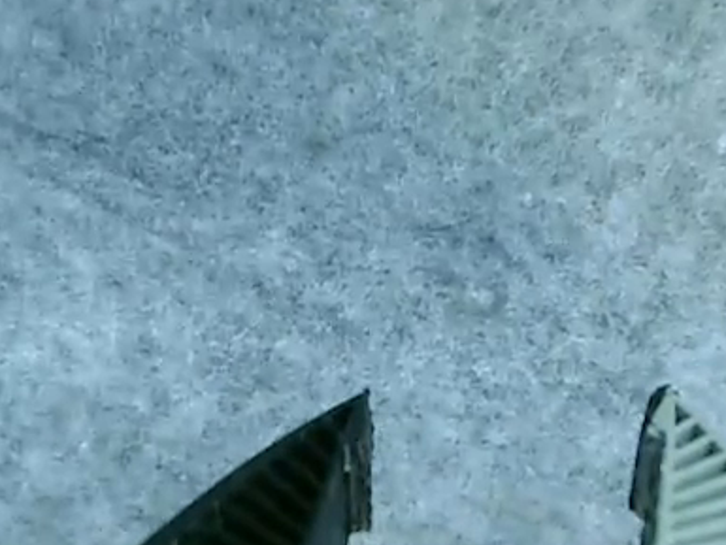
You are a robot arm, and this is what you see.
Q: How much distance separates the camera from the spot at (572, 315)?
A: approx. 143 mm
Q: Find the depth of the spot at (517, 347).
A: approx. 144 mm
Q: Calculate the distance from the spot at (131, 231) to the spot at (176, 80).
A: approx. 26 mm
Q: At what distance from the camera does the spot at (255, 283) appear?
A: approx. 145 mm
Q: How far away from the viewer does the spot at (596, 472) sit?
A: approx. 146 mm
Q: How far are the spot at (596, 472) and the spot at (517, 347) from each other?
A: approx. 27 mm
